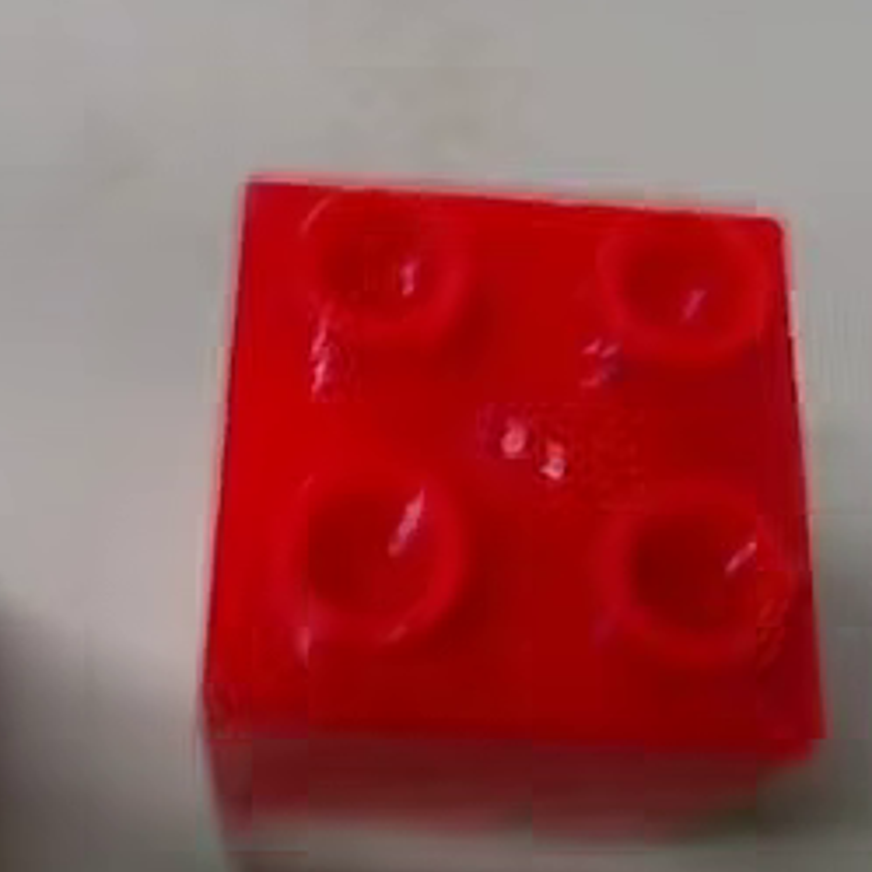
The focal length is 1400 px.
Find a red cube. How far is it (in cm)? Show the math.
Location: (513, 579)
Edge pixels: (224, 502), (808, 508)
Size in the image = sqrt((808 - 224)^2 + (508 - 502)^2) = 584 px
True size ≈ 3.3 cm
Distance from the camera = focal length * true size / size in the image = 1400 * 3.3 / 584 = 7.9 cm
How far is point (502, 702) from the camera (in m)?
0.073
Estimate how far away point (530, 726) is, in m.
0.073
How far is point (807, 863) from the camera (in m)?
0.096
